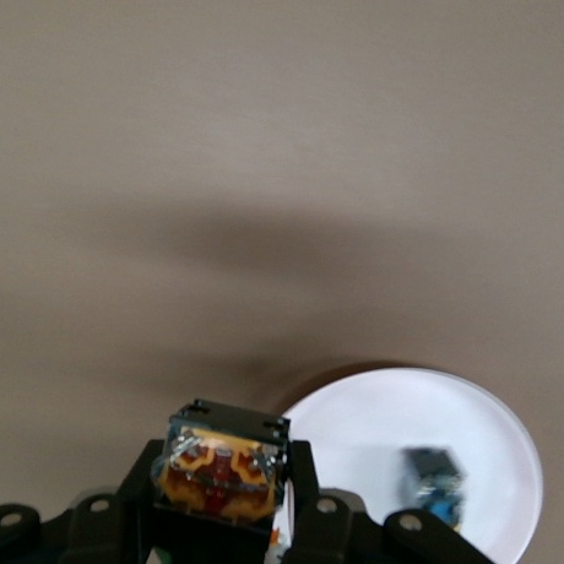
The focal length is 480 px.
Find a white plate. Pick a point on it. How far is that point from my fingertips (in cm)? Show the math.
Where the fingertips would meet: at (230, 468), depth ≈ 16.4 cm
White plate: at (478, 429), depth ≈ 30.0 cm
Ahead = object depth - fingertip depth = 30.0 - 16.4 = 13.6 cm
Right of the fingertips ≈ 14.9 cm
Down from the fingertips ≈ 2.5 cm
Distance = √(ahead² + right² + down²) = √(13.6² + 14.9² + 2.5²) = 20.3 cm
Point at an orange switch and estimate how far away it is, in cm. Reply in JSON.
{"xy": [220, 473], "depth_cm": 12.9}
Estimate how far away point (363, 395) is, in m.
0.298
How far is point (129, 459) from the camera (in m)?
0.320
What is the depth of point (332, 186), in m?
0.275
